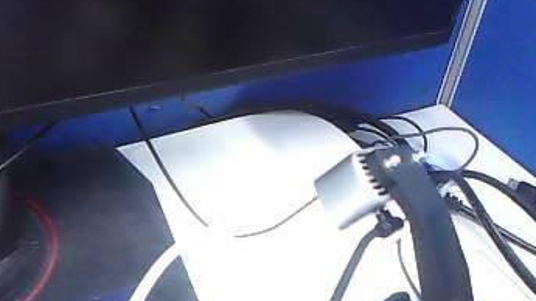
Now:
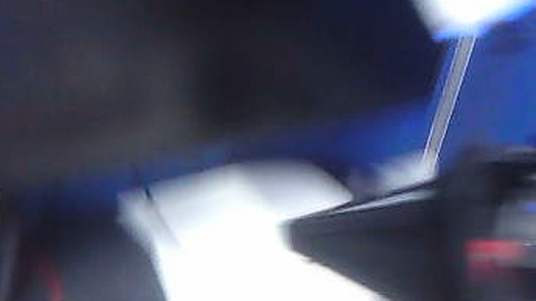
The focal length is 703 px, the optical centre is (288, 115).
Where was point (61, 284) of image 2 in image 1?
[57, 230]
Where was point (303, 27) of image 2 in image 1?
out of view
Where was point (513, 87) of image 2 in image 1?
[534, 29]
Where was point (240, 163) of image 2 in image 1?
[245, 107]
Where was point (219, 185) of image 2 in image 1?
[223, 129]
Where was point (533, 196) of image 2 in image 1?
moved
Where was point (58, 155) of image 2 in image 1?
[48, 92]
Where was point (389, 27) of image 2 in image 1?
out of view
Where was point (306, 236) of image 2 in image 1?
moved
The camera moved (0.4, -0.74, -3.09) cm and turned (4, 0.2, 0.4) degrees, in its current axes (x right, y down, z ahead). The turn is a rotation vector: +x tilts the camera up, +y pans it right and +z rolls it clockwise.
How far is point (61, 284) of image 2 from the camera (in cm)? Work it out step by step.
Match in image 1: (57, 230)
Lens distortion: small
With the camera's turn undone = (57, 230) rotated by (-4, -0.2, -0.4) degrees = (52, 283)
Shift in x = 52 − 61 = -9 px, too small to triangulate
Depth ≈ 46.5 cm
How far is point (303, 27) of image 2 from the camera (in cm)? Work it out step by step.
Match in image 1: out of view, so can't triangulate
Depth ≈ 40.0 cm
